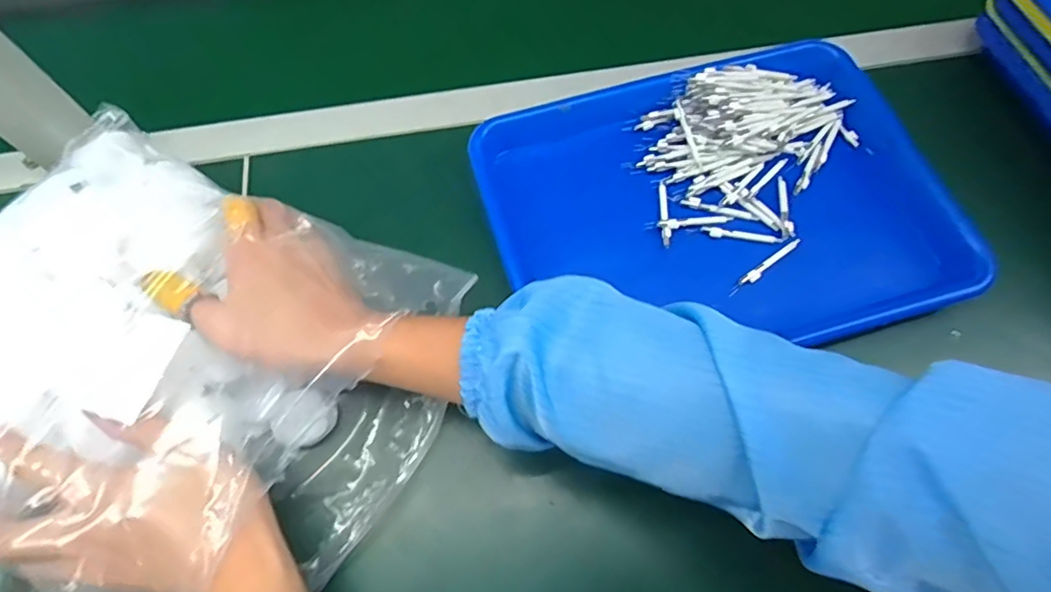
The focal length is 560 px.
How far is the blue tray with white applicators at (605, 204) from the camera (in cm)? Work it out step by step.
Edge pixels: (504, 267), (929, 164)
Physical size ≈ 32.7 cm
Size in the image = sqrt((929 - 504)^2 + (267 - 164)^2) = 437 px
Depth = focal length * physical size / size in the image = 560 * 32.7 / 437 = 41.9 cm
